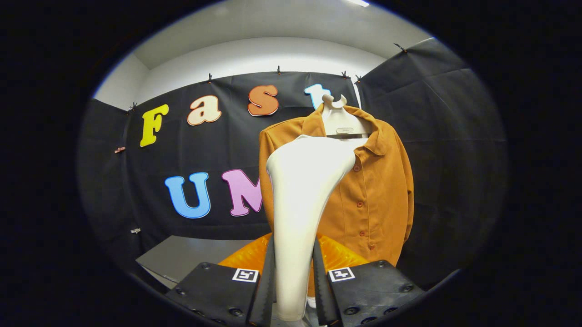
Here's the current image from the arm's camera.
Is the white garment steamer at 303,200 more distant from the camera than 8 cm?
Yes
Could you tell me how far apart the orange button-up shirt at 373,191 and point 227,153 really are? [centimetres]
77.0 cm
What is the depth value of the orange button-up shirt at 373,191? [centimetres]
33.1 cm
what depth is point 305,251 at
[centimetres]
10.3 cm
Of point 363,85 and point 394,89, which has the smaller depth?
Point 394,89
